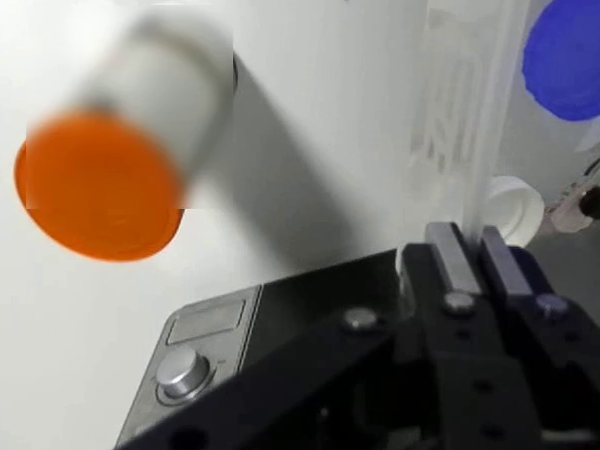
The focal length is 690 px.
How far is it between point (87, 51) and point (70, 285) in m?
0.202

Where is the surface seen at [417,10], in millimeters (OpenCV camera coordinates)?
(63, -116, 367)

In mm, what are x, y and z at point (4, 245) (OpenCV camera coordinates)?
(-222, 15, 519)

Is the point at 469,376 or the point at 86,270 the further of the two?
the point at 86,270

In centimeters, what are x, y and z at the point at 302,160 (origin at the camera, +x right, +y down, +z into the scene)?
(0.1, -4.1, 43.5)

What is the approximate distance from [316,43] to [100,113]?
0.144 m

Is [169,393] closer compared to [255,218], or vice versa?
[169,393]

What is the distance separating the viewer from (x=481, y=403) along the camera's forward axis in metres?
0.095

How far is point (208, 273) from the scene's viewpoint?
0.505 metres

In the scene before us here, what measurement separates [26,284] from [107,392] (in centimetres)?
13.0

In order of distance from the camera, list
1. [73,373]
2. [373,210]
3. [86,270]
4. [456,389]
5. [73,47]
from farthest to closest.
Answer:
[73,373] > [86,270] > [373,210] > [73,47] > [456,389]

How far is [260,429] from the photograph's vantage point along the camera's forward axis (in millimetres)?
97

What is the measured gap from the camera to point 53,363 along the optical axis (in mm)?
595

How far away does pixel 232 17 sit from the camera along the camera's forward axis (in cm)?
38.4

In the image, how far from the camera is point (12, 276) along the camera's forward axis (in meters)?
0.538

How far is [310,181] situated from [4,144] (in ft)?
0.677

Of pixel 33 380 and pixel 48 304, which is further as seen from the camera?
pixel 33 380

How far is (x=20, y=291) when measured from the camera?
0.546 metres

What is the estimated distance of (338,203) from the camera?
45.0 centimetres

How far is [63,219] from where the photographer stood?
0.315 m

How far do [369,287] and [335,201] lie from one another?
0.202ft

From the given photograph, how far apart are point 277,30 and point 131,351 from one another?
1.017ft

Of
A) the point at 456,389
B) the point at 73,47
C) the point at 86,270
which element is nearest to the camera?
the point at 456,389
